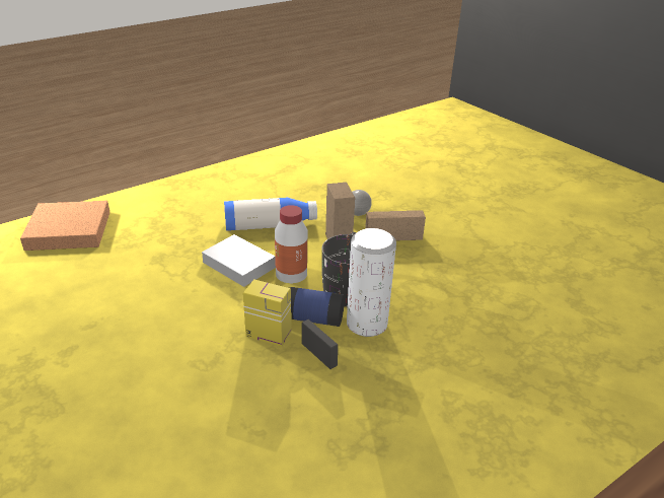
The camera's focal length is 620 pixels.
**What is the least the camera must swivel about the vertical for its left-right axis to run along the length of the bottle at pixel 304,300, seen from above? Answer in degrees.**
11 deg

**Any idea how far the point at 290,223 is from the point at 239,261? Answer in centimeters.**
10.6 cm

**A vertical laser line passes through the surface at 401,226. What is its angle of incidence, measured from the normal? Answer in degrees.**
90 deg

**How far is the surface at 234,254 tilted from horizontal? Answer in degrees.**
0 deg

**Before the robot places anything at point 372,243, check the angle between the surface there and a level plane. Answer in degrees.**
1 deg

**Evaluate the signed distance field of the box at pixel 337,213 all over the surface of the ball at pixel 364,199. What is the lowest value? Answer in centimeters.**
4.4 cm

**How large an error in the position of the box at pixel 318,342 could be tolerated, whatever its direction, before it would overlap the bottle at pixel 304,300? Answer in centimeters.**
2.2 cm

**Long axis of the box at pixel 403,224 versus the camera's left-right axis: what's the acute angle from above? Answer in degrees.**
6 deg

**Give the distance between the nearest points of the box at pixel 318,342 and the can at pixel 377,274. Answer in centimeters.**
5.2 cm

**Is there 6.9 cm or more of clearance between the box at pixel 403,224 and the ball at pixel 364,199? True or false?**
false

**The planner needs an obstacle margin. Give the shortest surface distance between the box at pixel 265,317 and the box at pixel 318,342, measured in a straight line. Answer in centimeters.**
2.0 cm

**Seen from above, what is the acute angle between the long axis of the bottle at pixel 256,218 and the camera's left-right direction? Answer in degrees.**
10 deg

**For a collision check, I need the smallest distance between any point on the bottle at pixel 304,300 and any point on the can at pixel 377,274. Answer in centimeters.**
0.7 cm

